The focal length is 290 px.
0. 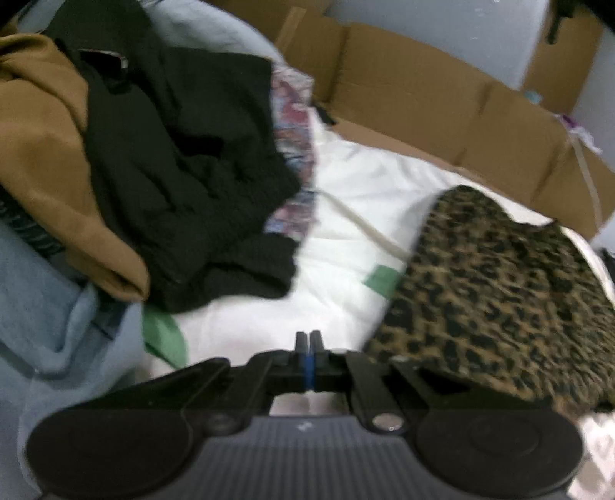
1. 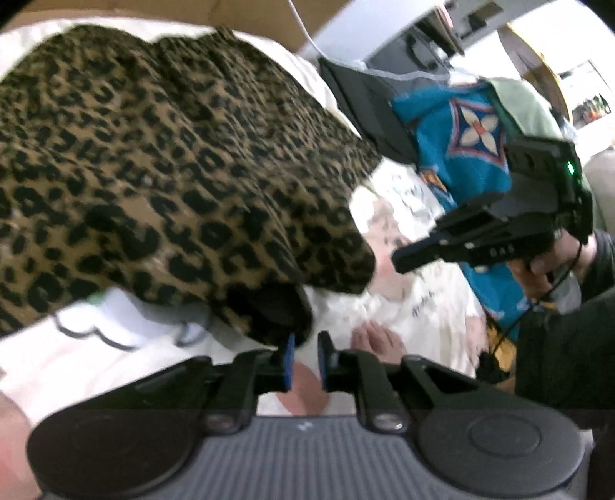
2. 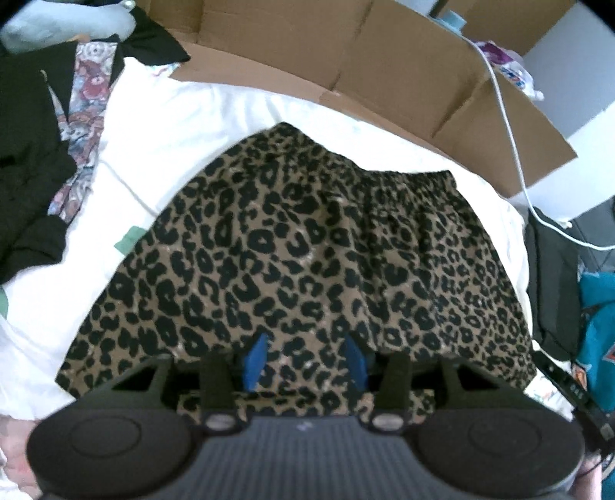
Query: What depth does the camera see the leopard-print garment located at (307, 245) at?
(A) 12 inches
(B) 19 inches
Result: (A) 12 inches
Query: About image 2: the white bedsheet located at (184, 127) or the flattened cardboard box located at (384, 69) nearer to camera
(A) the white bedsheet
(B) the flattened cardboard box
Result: (A) the white bedsheet
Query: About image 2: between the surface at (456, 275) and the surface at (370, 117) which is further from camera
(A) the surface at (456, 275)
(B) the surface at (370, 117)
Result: (B) the surface at (370, 117)
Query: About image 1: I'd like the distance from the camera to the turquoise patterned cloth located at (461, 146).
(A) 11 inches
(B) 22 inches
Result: (B) 22 inches
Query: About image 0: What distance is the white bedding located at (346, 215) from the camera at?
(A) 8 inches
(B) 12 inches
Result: (B) 12 inches
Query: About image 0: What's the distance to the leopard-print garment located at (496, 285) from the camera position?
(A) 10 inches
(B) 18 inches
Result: (A) 10 inches
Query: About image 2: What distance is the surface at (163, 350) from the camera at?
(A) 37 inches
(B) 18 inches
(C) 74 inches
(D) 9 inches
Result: (D) 9 inches
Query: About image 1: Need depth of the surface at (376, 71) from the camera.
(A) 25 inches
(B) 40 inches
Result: (A) 25 inches
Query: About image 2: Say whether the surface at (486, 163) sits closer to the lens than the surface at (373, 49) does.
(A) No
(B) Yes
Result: (A) No
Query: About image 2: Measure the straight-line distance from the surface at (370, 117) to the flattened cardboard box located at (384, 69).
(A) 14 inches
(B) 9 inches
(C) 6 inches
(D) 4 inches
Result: (D) 4 inches
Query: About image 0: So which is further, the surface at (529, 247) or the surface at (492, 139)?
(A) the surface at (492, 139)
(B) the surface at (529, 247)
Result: (A) the surface at (492, 139)
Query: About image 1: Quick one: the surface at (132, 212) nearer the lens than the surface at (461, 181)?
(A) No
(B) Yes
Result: (B) Yes
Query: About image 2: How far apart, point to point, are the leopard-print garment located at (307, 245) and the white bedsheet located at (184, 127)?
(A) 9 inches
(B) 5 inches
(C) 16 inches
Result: (A) 9 inches
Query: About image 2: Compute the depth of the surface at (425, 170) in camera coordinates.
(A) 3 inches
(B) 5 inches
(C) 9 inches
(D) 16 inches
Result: (D) 16 inches
